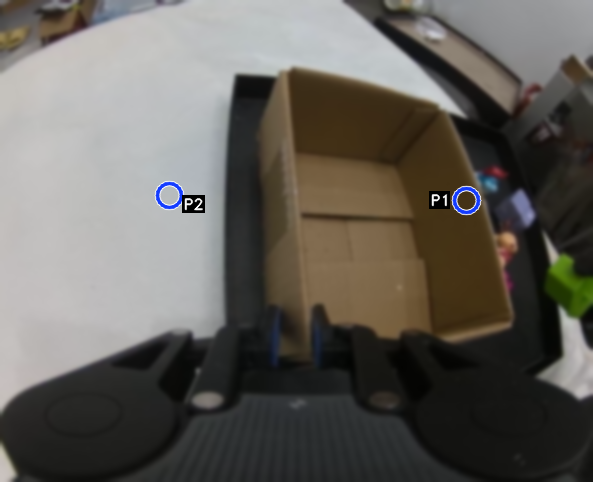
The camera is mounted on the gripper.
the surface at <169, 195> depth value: 25.0 cm
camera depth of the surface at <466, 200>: 21.5 cm
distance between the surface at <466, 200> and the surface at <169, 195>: 24.9 cm
